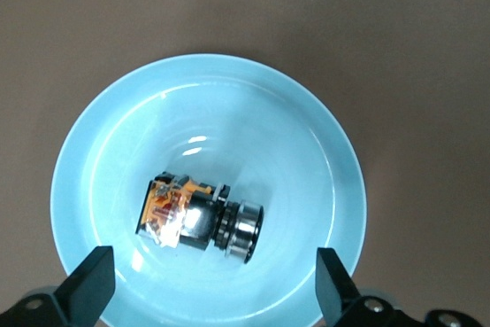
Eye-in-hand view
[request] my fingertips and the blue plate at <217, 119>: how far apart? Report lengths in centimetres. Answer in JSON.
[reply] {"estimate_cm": 8.4}
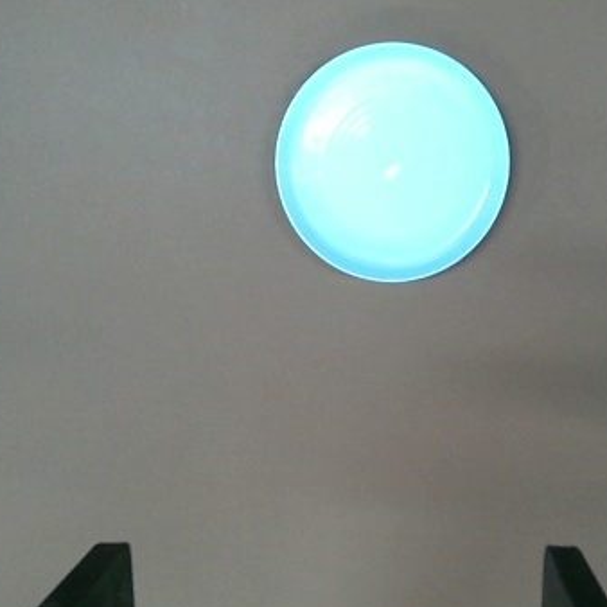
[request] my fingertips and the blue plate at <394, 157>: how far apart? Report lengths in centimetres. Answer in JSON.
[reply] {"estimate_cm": 44.0}
